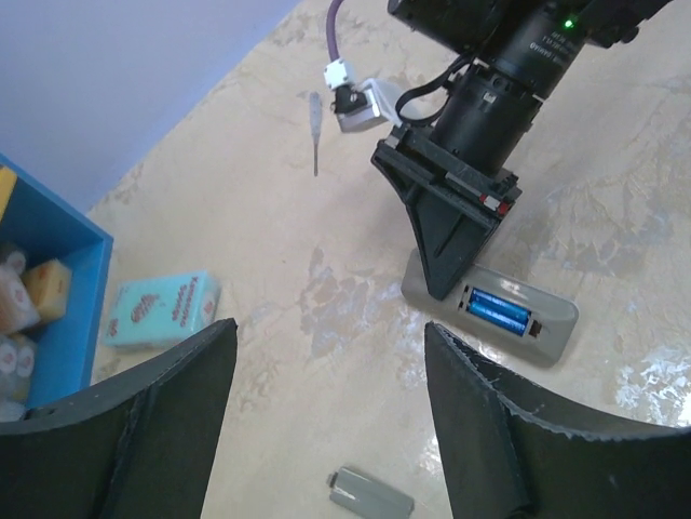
1. Figure out the distance from the fingertips to the small grey battery cover. Use meters.
0.204 m.
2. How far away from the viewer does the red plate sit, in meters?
No red plate visible.
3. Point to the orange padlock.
Not found.
